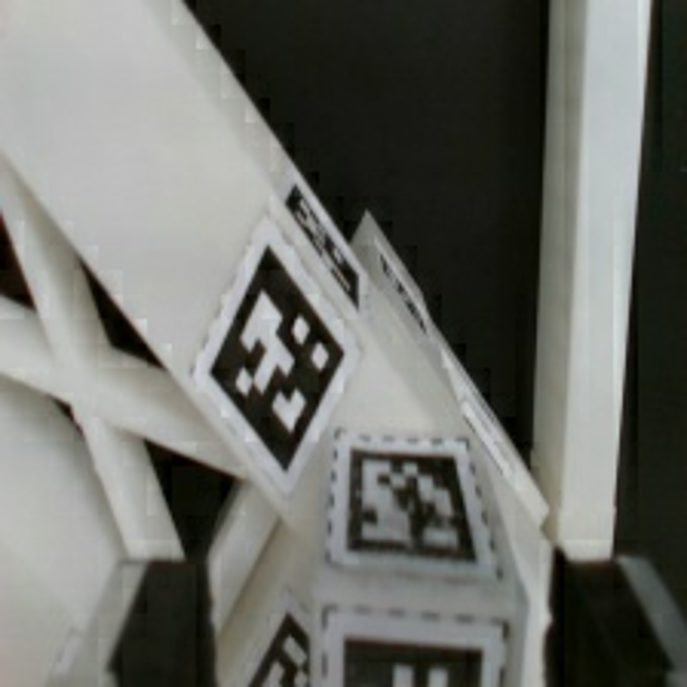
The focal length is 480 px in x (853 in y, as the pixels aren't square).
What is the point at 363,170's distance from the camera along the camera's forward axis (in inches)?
7.41

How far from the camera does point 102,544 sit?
0.119m

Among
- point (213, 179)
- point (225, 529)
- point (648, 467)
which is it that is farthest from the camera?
point (648, 467)

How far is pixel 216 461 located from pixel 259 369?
21mm

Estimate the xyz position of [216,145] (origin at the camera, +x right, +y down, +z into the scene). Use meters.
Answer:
(-0.025, -0.020, 0.090)

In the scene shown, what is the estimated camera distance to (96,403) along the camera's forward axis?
0.355ft

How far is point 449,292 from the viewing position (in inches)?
7.76

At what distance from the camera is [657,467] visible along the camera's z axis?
21.1 cm

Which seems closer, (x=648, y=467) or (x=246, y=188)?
(x=246, y=188)

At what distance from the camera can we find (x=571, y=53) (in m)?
0.163

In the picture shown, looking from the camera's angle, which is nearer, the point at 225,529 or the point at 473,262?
the point at 225,529

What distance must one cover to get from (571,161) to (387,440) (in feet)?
0.362

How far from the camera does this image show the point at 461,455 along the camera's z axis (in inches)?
3.18

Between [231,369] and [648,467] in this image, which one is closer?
[231,369]

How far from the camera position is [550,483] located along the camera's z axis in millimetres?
187

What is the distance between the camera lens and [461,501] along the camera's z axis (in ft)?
0.241

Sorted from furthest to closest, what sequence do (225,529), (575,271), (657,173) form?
1. (657,173)
2. (575,271)
3. (225,529)

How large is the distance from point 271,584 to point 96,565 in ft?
0.143

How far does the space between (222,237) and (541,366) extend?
146 millimetres

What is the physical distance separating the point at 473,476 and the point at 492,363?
0.133m

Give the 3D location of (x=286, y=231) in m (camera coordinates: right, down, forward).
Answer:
(-0.012, -0.012, 0.093)

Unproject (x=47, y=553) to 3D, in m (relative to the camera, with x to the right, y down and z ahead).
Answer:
(-0.068, 0.028, 0.110)

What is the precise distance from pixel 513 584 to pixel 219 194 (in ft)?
0.209
